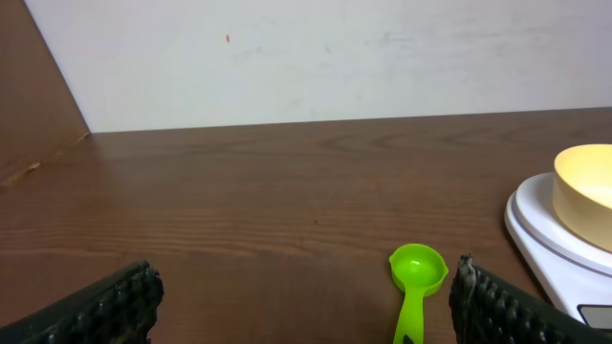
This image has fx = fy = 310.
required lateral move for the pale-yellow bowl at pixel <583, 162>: right
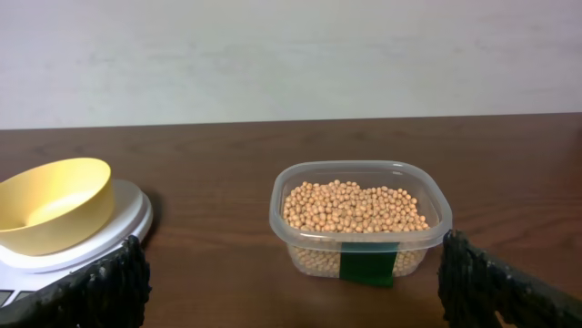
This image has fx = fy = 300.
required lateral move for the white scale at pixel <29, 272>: left
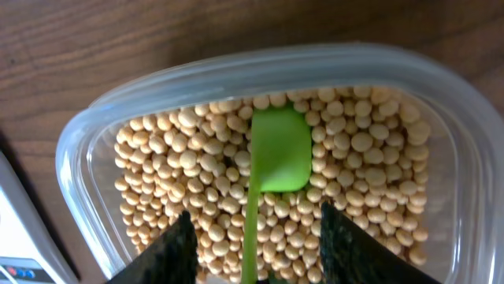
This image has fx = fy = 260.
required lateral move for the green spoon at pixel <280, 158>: right
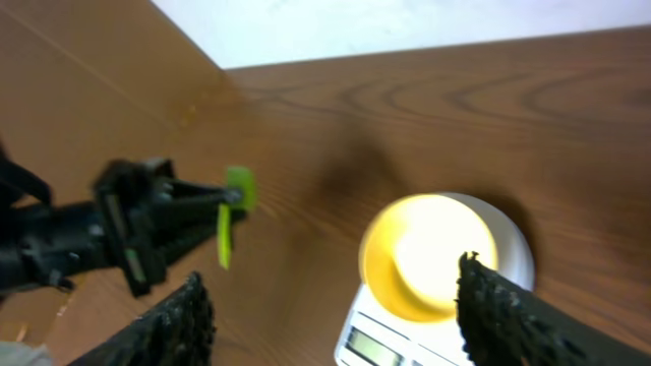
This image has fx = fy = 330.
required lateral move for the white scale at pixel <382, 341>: right
